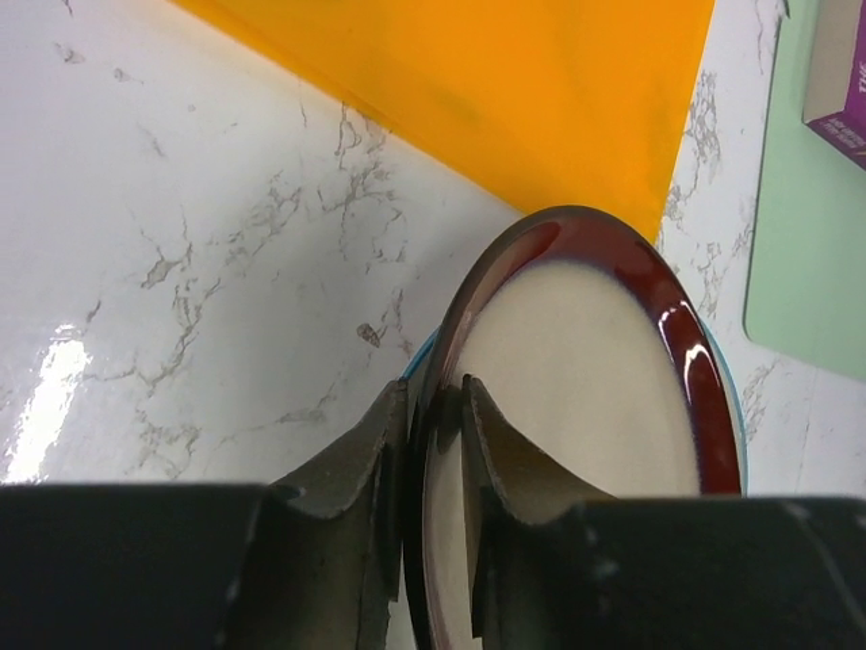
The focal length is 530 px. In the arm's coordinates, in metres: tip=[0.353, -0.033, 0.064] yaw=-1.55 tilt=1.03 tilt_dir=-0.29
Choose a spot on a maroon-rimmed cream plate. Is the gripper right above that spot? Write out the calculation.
Maroon-rimmed cream plate: at (585, 236)
Where the gripper would land: (434, 393)
Offset right in the image: about 0.070 m
Offset up in the image: about 0.057 m
Image right, in the arm's axes = (cos(yaw), sin(yaw)) = (cos(-1.55), sin(-1.55)) = (0.021, -1.000)
Image up, in the arm's axes = (-sin(yaw), cos(yaw)) = (1.000, 0.021)
Move = offset right * image right + offset up * image up = 0.070 * (0.021, -1.000) + 0.057 * (1.000, 0.021) = (0.058, -0.069) m
New position = tip + move = (0.353, -0.033) + (0.058, -0.069) = (0.411, -0.102) m
Distance to move = sqrt(0.058^2 + (-0.069)^2) = 0.090 m
Lined up (within 0.02 m)? 0.090 >= 0.02, so no
